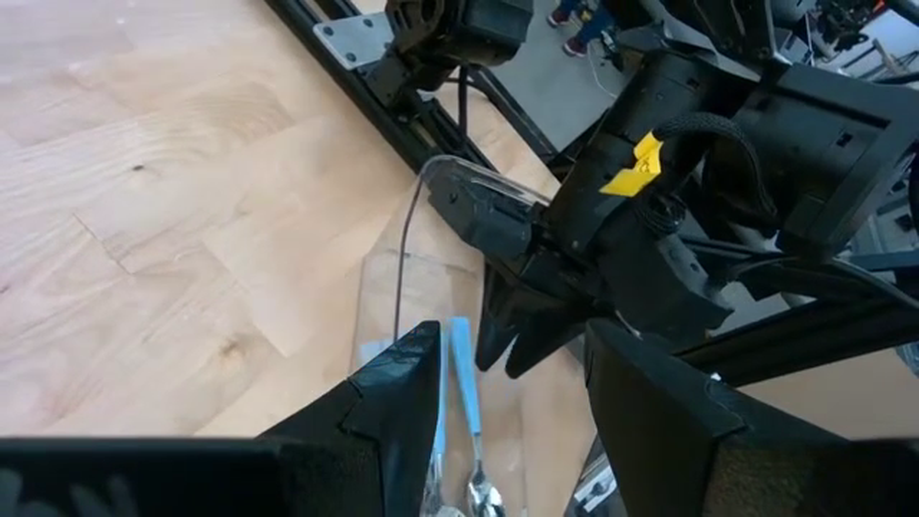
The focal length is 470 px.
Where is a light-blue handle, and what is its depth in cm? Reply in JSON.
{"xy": [461, 329], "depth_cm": 37.0}
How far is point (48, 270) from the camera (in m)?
0.24
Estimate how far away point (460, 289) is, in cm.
40.7
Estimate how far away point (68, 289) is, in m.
0.25
